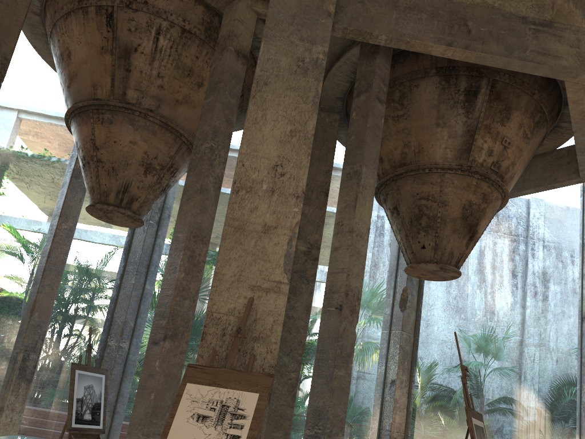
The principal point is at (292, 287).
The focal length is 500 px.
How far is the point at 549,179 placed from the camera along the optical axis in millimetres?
8480

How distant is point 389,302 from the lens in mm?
40754

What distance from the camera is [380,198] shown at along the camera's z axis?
26.1ft

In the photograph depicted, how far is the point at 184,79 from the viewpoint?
22.5 ft

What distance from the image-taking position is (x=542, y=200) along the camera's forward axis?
50396mm

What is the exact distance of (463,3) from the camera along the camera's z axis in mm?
6021

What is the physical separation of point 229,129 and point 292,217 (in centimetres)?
246

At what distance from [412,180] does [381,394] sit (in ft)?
110

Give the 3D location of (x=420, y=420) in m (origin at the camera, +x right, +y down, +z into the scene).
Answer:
(11.58, 12.10, 45.52)

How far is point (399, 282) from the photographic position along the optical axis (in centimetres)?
1007

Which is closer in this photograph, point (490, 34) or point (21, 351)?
point (490, 34)

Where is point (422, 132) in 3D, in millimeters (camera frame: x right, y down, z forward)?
(1794, -2132, 6930)

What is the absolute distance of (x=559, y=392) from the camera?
45791 millimetres

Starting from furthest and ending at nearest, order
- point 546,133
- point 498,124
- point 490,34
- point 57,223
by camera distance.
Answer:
point 57,223
point 546,133
point 498,124
point 490,34

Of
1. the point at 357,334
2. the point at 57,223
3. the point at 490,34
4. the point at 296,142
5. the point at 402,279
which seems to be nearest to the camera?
the point at 296,142

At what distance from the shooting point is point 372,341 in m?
43.7

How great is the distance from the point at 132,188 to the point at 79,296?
32387 millimetres

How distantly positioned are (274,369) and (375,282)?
140 ft

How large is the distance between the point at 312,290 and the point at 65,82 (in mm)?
4590

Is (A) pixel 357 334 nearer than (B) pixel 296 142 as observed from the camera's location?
No

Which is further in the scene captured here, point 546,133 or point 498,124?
point 546,133

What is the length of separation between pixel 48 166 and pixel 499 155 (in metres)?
41.8

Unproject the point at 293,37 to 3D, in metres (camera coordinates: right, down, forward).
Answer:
(0.01, -2.34, 4.69)
